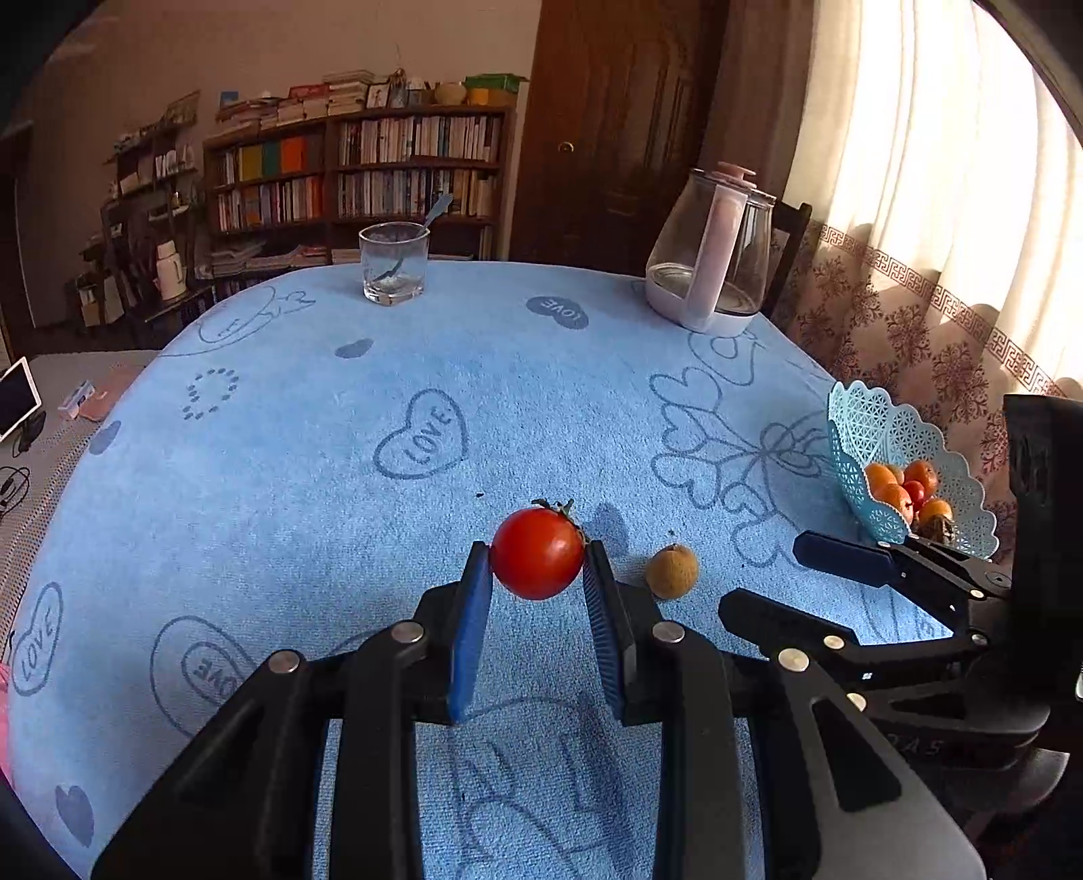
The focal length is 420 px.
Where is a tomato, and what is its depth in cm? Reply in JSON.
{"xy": [535, 557], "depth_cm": 11.0}
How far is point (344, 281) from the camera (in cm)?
43.3
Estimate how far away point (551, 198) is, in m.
1.733
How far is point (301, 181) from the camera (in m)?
1.472
